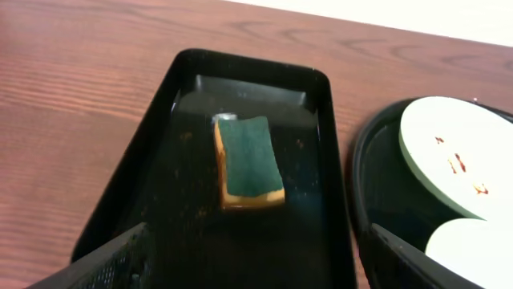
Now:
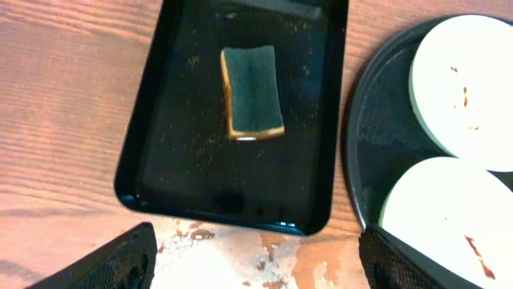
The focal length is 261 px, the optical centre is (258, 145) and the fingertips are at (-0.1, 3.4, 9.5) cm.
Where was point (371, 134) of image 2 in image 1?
[379, 203]
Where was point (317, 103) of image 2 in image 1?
[316, 171]
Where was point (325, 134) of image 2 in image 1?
[329, 201]
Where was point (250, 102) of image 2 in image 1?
[246, 166]
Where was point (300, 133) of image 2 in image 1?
[303, 202]
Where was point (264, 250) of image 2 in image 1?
out of view
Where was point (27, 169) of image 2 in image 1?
out of view
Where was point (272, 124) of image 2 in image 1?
[271, 186]
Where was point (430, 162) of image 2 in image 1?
[450, 225]
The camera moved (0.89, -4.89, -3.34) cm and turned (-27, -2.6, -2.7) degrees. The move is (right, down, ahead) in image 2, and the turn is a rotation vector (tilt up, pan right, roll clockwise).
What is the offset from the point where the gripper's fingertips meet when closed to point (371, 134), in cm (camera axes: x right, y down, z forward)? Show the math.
Same point in image 1: (379, 203)
Lens distortion: small
Without the rotation = (379, 203) rotated by (27, 2.6, 2.7) degrees = (394, 84)
Disparity in y = 84 - 134 = -50 px
Pixels from centre = 84 - 145 = -61 px
Depth = (focal length * move down - pixels from centre * move ahead) / disparity = (261 * (-4.89) - (-61) * (-3.34)) / (-50) = (-1276.29 - 203.74) / (-50) = -1480.03 / (-50) = 29.6 cm
Right of the camera = (x - centre x) * depth / focal length = (371 - 258) * 29.6 / 261 = 12.8 cm
Down from the camera = (y - centre y) * depth / focal length = (134 - 145) * 29.6 / 261 = -1.2 cm
From the fingertips = (right, down, depth) - fingertips = (12.8, -1.2, 29.6) - (-0.1, 3.4, 9.5) = (12.9, -4.6, 20.1) cm
Between the fingers? no
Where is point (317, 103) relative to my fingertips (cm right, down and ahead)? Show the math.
Same point in image 1: (316, 171)
Lens distortion: small
Without the rotation = (316, 171) rotated by (27, 2.6, 2.7) degrees = (335, 46)
Disparity in y = 46 - 103 = -57 px
Pixels from centre = 46 - 145 = -99 px
Depth = (focal length * move down - pixels from centre * move ahead) / disparity = (261 * (-4.89) - (-99) * (-3.34)) / (-57) = (-1276.29 - 330.66) / (-57) = -1606.95 / (-57) = 28.2 cm
Right of the camera = (x - centre x) * depth / focal length = (317 - 258) * 28.2 / 261 = 6.4 cm
Down from the camera = (y - centre y) * depth / focal length = (103 - 145) * 28.2 / 261 = -4.5 cm
From the fingertips = (right, down, depth) - fingertips = (6.4, -4.5, 28.2) - (-0.1, 3.4, 9.5) = (6.5, -7.9, 18.7) cm
Between the fingers? no
